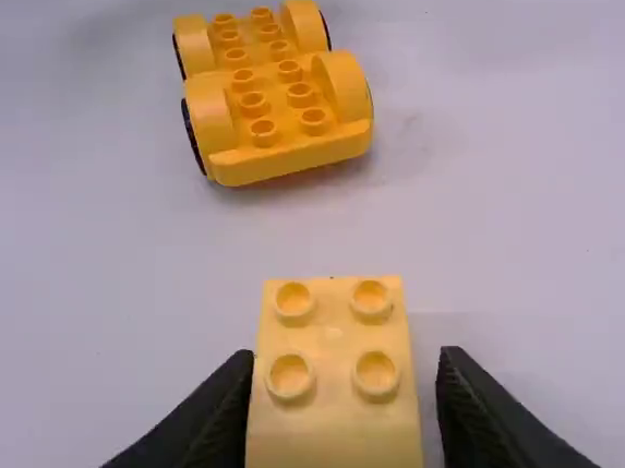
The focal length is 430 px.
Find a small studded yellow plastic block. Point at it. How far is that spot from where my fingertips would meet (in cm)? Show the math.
Where the fingertips would meet: pixel (351, 372), depth ≈ 9.5 cm
Small studded yellow plastic block: pixel (333, 400), depth ≈ 8.2 cm
Ahead = object depth − fingertip depth = 8.2 − 9.5 = -1.3 cm
Right of the fingertips ≈ -0.4 cm
Down from the fingertips ≈ 0.1 cm
Straight-line distance = √(ahead² + right² + down²) = √((-1.3)² + (-0.4)² + 0.1²) = 1.4 cm
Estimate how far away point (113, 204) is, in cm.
14.4
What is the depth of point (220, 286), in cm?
12.2
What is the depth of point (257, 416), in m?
0.079
